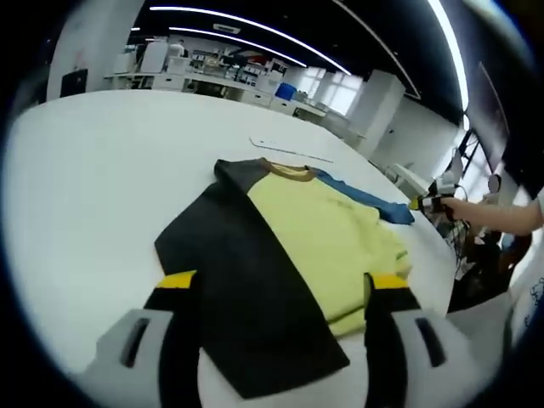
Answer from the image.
The spot at x=336, y=181 and the black panel at x=246, y=280: which of them is farther from the lens?
Answer:
spot at x=336, y=181
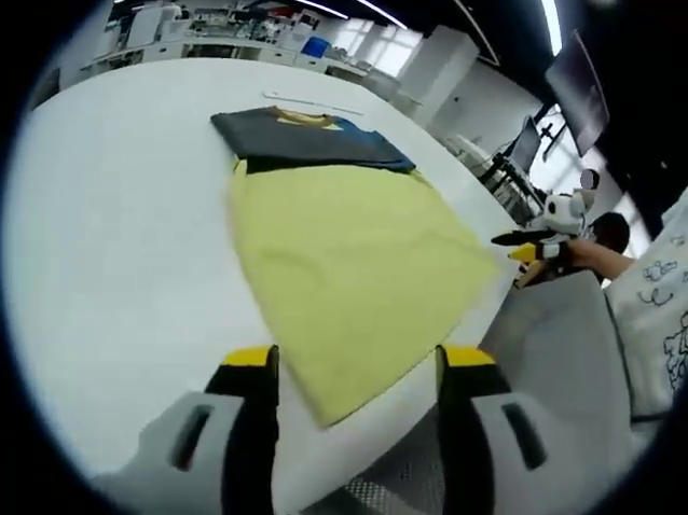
The spot at x=187, y=164 and the spot at x=370, y=390: which of them is farther from the lens?
Answer:
spot at x=187, y=164
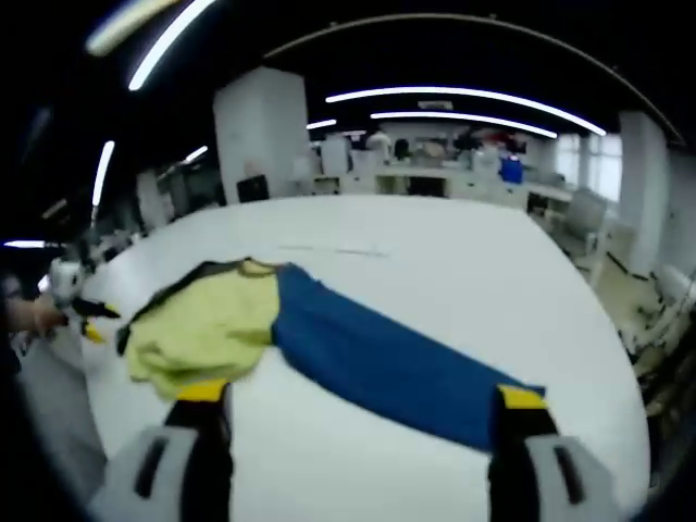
The spot at x=335, y=165 and the spot at x=427, y=249: which of them is farther from the lens?
Answer:
spot at x=335, y=165
